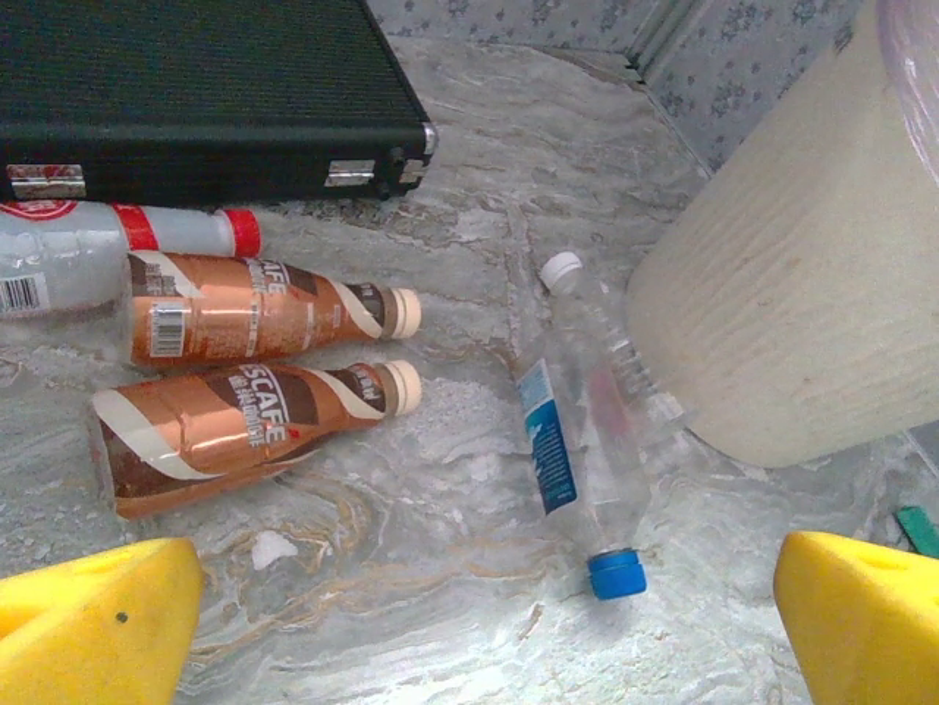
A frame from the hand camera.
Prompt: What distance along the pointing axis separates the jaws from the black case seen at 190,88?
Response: 0.296 metres

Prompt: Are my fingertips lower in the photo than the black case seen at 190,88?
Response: Yes

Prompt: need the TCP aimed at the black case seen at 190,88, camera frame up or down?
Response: Up

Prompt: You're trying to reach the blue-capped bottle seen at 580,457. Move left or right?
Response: Right

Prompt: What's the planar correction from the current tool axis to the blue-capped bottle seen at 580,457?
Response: 0.057 metres right, 0.128 metres down

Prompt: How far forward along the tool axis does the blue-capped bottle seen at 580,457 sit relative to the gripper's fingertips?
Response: 0.209 metres

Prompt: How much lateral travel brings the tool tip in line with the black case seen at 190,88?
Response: 0.172 metres left

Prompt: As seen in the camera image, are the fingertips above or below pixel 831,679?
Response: Above

